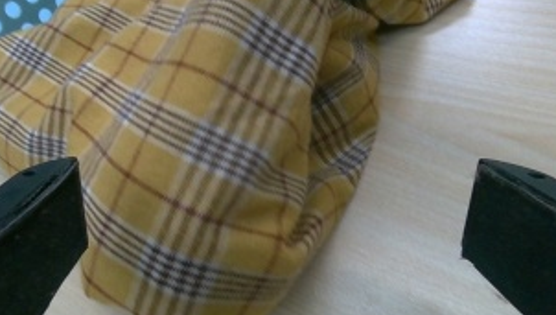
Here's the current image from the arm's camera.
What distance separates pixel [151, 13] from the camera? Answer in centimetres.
~13.7 cm

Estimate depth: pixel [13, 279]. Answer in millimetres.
~61 mm

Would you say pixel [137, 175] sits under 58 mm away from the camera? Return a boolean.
false

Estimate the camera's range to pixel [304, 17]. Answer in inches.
~4.2 in

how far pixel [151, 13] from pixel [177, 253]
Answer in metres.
~0.088 m

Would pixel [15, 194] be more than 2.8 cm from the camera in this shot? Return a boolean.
true

